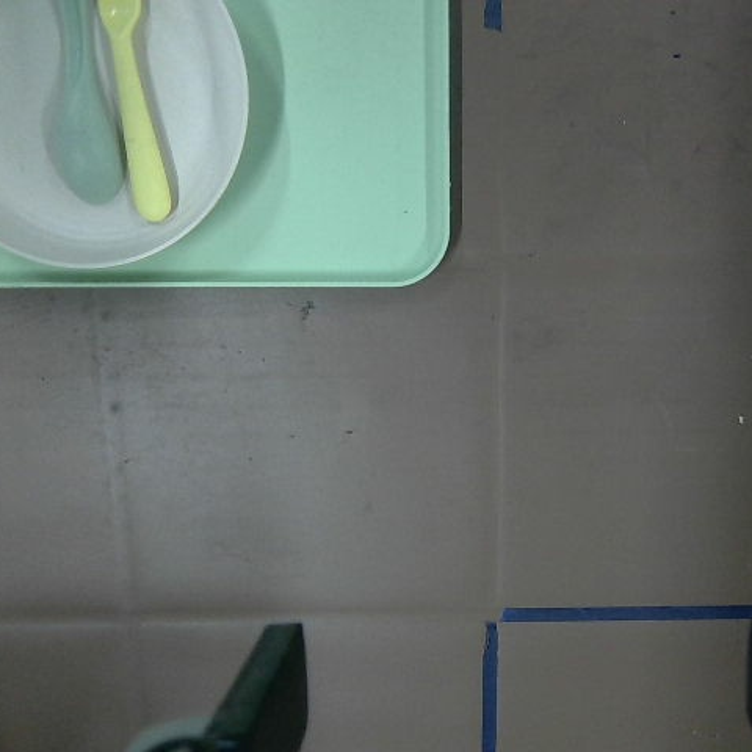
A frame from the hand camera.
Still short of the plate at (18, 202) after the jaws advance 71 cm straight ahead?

no

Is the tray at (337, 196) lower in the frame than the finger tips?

no

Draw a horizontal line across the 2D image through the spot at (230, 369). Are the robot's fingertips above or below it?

below

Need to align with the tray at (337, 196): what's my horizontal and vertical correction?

left: 9.3 cm / up: 13.7 cm

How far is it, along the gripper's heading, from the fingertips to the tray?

29.1 cm

